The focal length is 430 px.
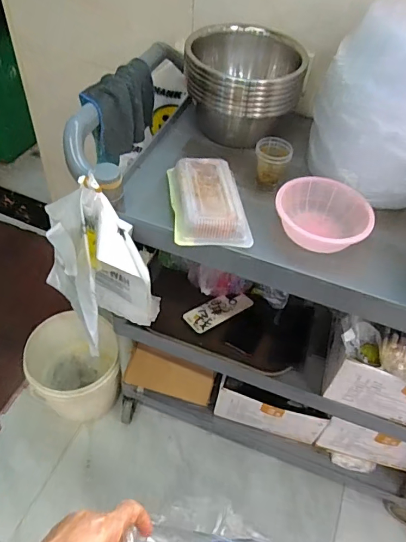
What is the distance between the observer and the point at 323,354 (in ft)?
3.09

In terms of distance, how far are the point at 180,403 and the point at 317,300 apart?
56.8cm

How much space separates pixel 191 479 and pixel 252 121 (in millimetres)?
1000

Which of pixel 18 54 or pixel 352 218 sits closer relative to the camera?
pixel 352 218

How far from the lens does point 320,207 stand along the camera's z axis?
0.76 meters

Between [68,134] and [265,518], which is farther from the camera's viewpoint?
[265,518]

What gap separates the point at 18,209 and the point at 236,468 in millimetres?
1320

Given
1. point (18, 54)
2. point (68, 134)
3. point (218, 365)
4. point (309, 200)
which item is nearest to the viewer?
point (68, 134)

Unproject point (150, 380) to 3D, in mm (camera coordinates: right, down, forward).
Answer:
(-145, 301, 1186)

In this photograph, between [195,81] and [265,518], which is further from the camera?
[265,518]

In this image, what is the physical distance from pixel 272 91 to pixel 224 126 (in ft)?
0.41

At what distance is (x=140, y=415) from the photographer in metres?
1.30

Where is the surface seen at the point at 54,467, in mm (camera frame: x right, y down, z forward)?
(-427, 565, 1240)

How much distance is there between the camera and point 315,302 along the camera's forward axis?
0.95m

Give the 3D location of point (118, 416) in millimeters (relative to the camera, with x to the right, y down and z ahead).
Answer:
(-252, 436, 1293)

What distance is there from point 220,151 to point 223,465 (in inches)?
34.85

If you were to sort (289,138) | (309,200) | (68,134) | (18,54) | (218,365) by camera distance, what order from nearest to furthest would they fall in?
(68,134), (309,200), (289,138), (218,365), (18,54)

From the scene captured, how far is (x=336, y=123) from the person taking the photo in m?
0.70

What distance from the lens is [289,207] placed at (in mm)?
750

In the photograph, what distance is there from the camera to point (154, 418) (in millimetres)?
1297

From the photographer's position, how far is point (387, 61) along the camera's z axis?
596 mm

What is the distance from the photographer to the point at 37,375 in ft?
4.11

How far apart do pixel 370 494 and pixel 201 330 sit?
2.329 feet
